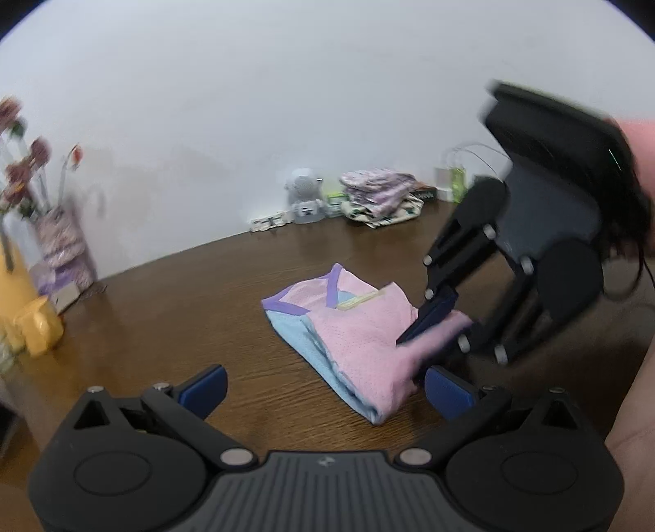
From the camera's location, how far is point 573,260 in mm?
121

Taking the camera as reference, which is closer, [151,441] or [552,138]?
[151,441]

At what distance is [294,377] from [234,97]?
710 millimetres

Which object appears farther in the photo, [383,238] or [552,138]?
[383,238]

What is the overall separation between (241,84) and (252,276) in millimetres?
526

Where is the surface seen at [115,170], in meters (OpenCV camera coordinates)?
(-0.576, -0.345, 0.621)

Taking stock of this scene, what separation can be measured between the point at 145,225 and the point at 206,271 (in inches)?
13.02

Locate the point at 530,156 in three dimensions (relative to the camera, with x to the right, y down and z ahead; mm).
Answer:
(112, -79, 128)

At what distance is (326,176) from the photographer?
758 millimetres

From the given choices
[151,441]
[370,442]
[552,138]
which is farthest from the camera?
[370,442]

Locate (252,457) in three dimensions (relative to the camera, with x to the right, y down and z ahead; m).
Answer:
(-0.017, 0.036, 0.061)

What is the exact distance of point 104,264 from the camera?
71.7cm

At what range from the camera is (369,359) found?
20.9 cm

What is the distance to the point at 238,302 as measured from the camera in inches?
16.19

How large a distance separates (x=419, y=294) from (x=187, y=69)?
77.6cm

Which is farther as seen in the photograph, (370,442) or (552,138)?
(370,442)

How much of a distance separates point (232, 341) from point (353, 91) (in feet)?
2.324

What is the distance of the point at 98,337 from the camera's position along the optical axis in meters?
0.392

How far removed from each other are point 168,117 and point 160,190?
0.198 meters

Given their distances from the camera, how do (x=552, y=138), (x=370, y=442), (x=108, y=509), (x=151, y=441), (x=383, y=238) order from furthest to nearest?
1. (x=383, y=238)
2. (x=370, y=442)
3. (x=552, y=138)
4. (x=151, y=441)
5. (x=108, y=509)

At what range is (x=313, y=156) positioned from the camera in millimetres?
729

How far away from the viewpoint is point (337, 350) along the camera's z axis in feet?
0.738

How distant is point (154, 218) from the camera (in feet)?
2.314
